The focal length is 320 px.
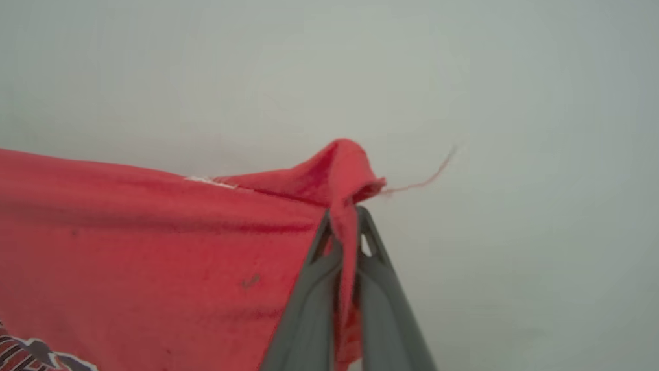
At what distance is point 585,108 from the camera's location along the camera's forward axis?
0.214m

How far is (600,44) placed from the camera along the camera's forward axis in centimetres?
19.6

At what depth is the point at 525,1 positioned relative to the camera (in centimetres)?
19.6

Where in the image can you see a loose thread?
(427, 181)

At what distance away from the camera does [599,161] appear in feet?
0.743

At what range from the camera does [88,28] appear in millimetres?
259

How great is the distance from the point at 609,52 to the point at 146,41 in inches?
13.17

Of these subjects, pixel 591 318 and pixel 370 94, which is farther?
pixel 591 318

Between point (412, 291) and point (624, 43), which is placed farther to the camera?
point (412, 291)

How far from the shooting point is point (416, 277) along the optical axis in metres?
0.307

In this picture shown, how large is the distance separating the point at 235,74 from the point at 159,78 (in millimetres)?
67

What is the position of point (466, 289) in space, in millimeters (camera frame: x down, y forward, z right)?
(102, 302, 135)

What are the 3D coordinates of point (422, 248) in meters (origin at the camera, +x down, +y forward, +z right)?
(0.059, 0.290, 0.087)

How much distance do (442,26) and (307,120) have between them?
0.118 m

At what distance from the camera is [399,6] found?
0.211m

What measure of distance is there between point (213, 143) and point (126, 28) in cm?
10.7

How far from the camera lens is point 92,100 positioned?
0.944ft
